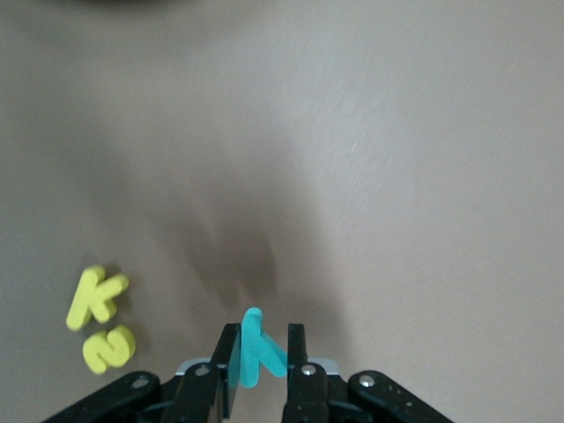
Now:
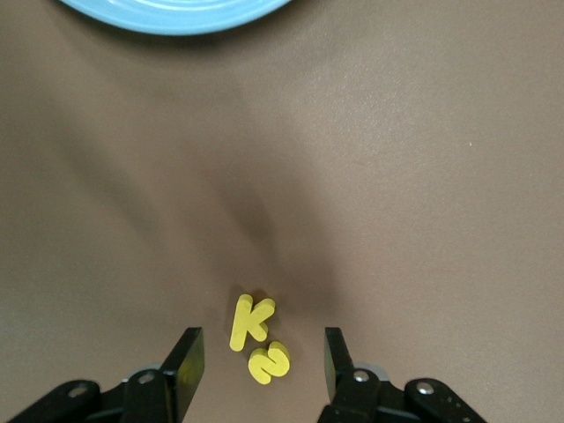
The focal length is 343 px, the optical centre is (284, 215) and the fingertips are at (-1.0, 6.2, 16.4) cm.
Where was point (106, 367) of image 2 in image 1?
out of view
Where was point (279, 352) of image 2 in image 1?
[121, 337]
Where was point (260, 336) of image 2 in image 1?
[101, 315]
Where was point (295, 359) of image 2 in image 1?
[141, 350]
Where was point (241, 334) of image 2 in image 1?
[81, 311]
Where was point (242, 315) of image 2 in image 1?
[85, 288]
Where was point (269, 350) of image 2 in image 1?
[109, 333]
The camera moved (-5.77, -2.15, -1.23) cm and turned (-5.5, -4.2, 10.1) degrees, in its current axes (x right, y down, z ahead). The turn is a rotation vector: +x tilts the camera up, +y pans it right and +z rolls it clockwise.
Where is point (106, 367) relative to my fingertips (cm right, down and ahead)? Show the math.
Match in image 1: out of view, so can't triangulate
Estimated depth ≈ 21.4 cm
Right of the camera ≈ -11.3 cm
Down from the camera ≈ 9.6 cm
Offset = (right, down, depth) − fingertips = (-11.3, 9.6, 21.4) − (-1.0, 6.2, 16.4) = (-10.3, 3.4, 5.0) cm
Would the fingertips close on that exact spot? no
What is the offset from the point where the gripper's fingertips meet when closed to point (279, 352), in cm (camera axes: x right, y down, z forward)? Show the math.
Match in image 1: (121, 337)
Lens distortion: small
Without the rotation = (121, 337) rotated by (5.5, 4.2, -10.1) degrees = (175, 321)
Shift in x = 175 − 279 = -104 px
Pixels from centre = 175 − 284 = -109 px
Depth = (focal length × move right − pixels from centre × move ahead) / shift = (343 × (-5.77) − (-109) × (-1.23)) / (-104) = (-1979.11 − 134.07) / (-104) = -2113.18 / (-104) = 20.3 cm
Right of the camera = (x − centre x) × depth / focal length = (279 − 284) × 20.3 / 343 = -0.3 cm
Down from the camera = (y − centre y) × depth / focal length = (352 − 215) × 20.3 / 343 = 8.1 cm
Offset = (right, down, depth) − fingertips = (-0.3, 8.1, 20.3) − (-1.0, 6.2, 16.4) = (0.7, 1.9, 3.9) cm
Would the fingertips close on that exact spot? no
